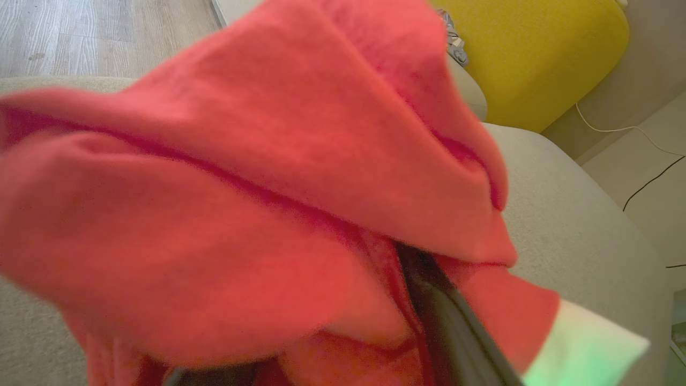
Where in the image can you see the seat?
(563, 214)

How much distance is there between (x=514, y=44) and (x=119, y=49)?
112.2cm

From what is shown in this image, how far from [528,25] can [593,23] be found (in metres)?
0.136

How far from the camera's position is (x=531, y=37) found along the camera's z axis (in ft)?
2.181

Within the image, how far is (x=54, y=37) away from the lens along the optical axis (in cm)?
68.8

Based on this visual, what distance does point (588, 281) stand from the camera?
10.70 inches

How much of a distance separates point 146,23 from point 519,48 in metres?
1.172

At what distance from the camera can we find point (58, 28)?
28.15 inches

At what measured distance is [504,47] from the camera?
70.7 centimetres

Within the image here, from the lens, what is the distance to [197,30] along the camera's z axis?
0.965 metres

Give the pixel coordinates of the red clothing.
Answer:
[240,187]

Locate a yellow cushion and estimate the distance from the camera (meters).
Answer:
(536, 53), 0.661 meters

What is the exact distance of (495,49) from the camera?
72.7 cm

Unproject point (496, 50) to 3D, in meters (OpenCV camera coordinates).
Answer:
(0.427, -0.395, 0.721)

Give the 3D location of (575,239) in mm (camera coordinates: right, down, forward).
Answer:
(283, 56, 314)

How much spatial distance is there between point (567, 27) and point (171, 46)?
44.78 inches

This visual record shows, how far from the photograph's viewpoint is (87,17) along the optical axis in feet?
2.595
